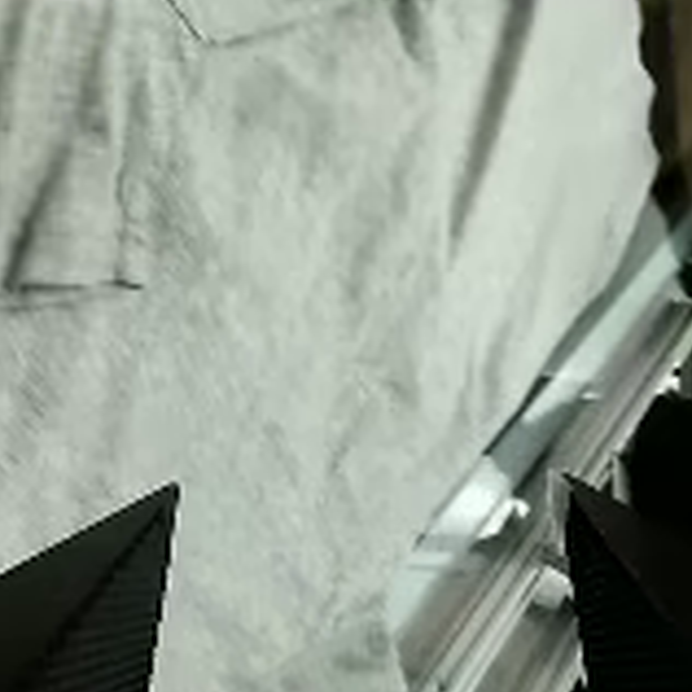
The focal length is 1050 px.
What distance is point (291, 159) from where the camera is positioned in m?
0.430

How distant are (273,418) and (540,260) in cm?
28.0

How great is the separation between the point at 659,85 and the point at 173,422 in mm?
593

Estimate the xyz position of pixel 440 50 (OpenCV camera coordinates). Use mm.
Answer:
(46, -143, 510)

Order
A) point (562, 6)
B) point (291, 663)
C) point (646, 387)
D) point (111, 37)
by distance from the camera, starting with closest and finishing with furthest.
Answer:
1. point (111, 37)
2. point (291, 663)
3. point (562, 6)
4. point (646, 387)

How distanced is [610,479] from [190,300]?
19.35 inches

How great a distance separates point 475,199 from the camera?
1.873 ft

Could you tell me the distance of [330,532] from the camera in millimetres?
494

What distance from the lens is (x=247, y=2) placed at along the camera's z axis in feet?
1.270

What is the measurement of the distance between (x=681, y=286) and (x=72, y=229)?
0.735 metres

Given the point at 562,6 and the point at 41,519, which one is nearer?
the point at 41,519

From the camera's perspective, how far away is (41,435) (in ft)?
1.124

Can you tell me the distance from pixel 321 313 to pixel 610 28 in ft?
1.168

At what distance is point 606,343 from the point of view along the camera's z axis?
786 millimetres

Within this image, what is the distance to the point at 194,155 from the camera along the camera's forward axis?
1.256 feet

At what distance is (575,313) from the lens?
2.393 ft

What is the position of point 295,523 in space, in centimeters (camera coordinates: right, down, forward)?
(-2.2, 7.9, 46.8)

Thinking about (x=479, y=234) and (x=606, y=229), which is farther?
(x=606, y=229)

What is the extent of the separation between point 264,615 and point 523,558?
0.920 feet

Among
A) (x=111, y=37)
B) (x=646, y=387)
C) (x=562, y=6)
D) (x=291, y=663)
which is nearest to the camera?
(x=111, y=37)

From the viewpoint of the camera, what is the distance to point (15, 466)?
0.335 metres

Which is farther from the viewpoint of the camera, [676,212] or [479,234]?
[676,212]

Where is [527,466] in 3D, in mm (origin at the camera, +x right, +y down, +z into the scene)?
(120, 80, 692)
